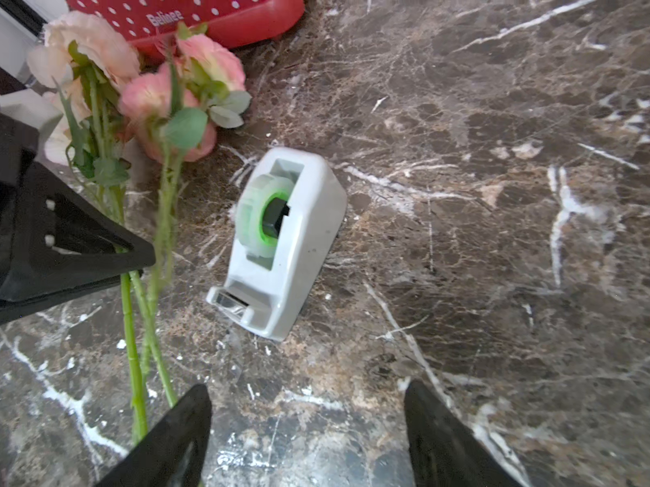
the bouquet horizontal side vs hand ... left
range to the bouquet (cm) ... 22.0
